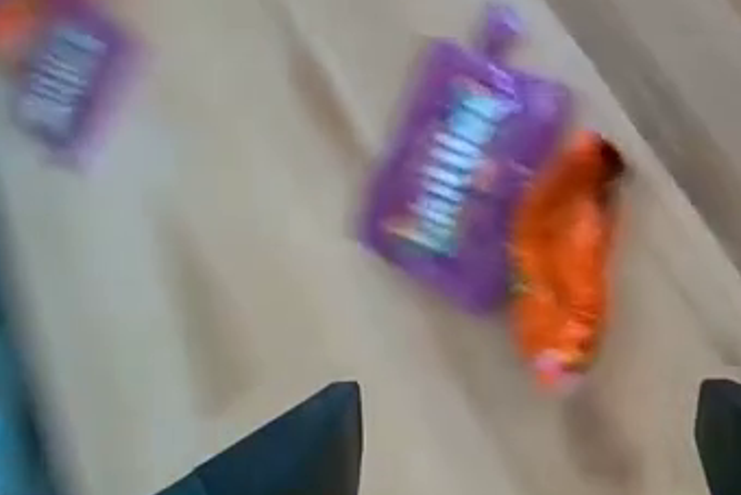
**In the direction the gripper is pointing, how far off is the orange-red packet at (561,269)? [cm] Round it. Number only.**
11

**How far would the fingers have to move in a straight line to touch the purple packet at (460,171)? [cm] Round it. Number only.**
16

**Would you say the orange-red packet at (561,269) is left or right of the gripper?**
right

